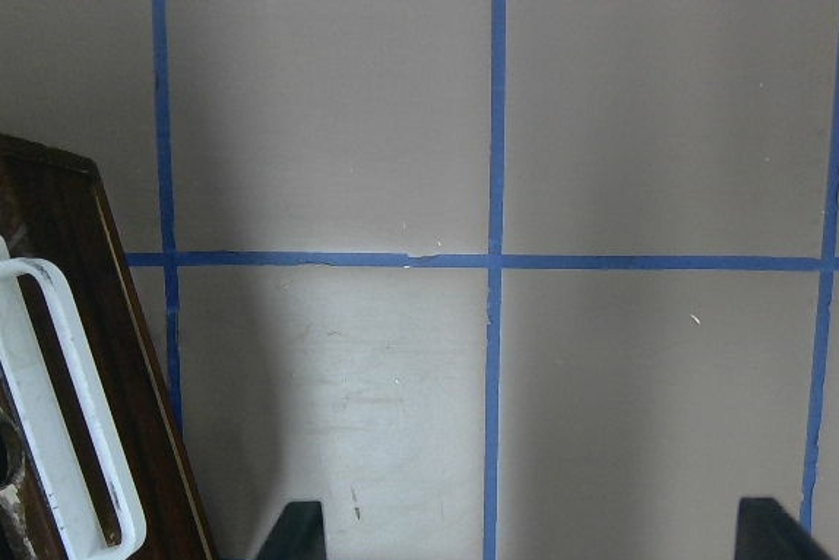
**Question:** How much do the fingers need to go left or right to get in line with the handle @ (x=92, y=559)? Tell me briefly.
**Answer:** 21.0 cm left, roughly.

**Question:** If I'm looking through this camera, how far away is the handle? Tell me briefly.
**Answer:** Roughly 34.4 cm from the viewpoint.

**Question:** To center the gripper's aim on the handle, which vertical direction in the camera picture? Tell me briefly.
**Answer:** Looks like down.

